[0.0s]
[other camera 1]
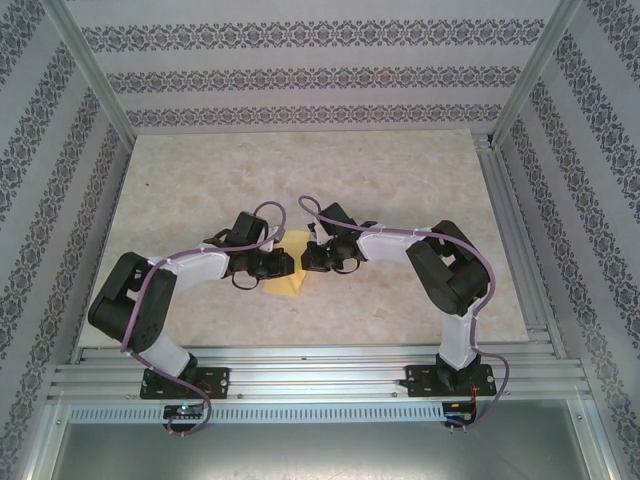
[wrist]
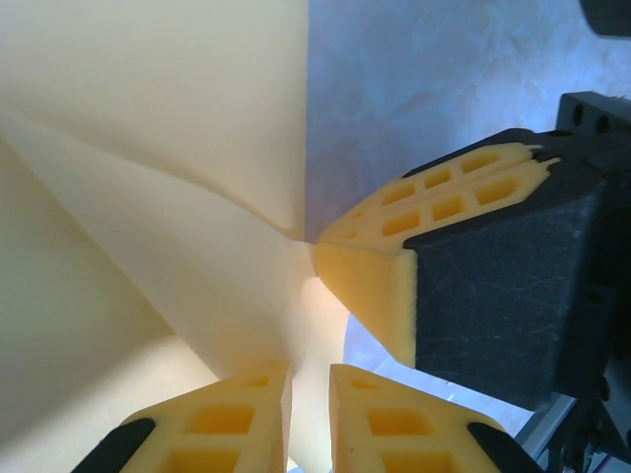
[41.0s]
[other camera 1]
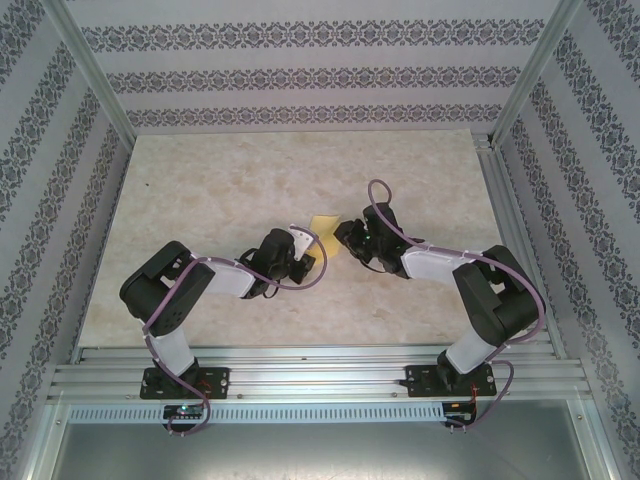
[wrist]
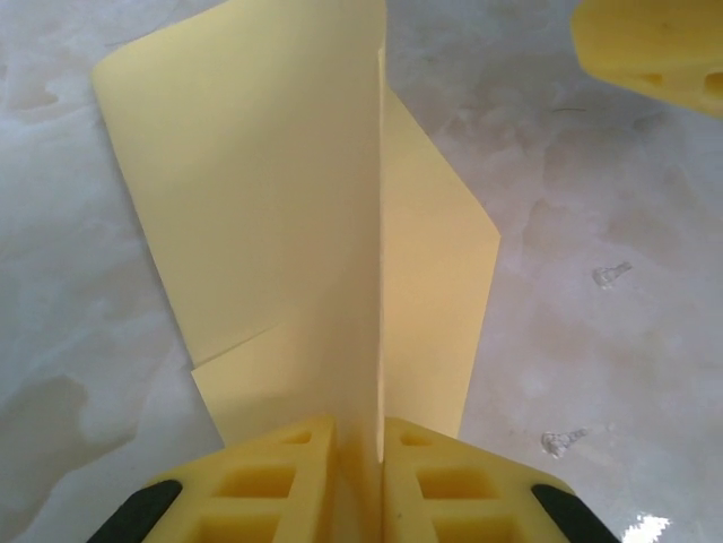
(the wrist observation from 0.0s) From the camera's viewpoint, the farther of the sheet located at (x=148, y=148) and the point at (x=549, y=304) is the sheet located at (x=148, y=148).
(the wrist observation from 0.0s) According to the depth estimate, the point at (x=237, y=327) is 11.8 cm from the camera.
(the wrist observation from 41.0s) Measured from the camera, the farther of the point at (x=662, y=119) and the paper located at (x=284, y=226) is the point at (x=662, y=119).
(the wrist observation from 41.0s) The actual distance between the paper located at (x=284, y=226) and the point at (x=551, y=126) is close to 10.2 cm.
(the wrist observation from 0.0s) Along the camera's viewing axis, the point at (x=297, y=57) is 11.8 cm out.
